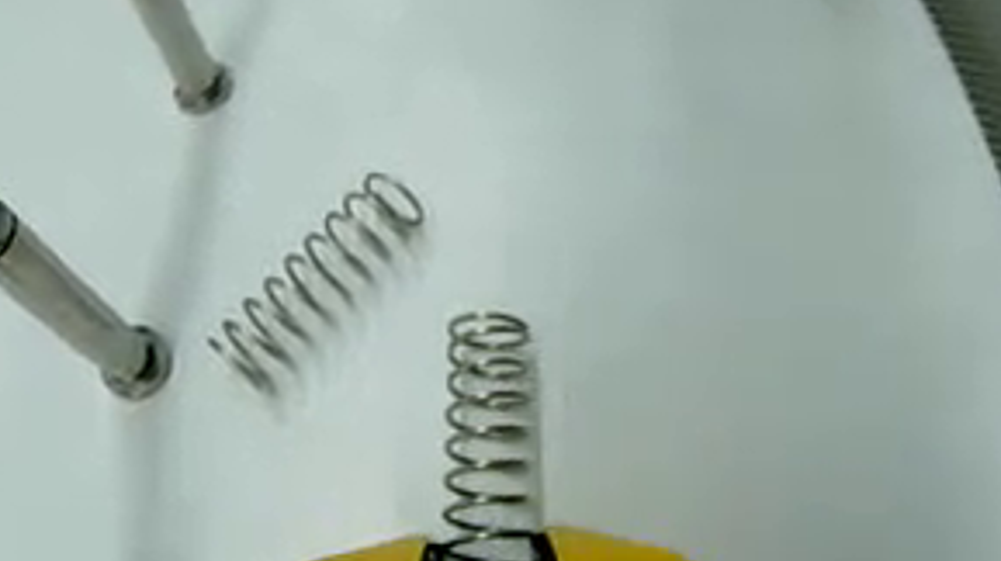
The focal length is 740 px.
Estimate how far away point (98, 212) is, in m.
0.177
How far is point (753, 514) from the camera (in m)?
0.123
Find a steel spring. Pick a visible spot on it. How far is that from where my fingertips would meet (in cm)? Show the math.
Where the fingertips would meet: pixel (497, 544), depth ≈ 11.6 cm
Steel spring: pixel (490, 344), depth ≈ 14.8 cm
Forward = object depth − fingertip depth = 14.8 − 11.6 = 3.2 cm
Right of the fingertips ≈ -0.1 cm
Down from the fingertips ≈ -2.9 cm
Straight-line distance = √(forward² + right² + down²) = √(3.2² + (-0.1)² + (-2.9)²) = 4.3 cm
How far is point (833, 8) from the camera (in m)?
0.195
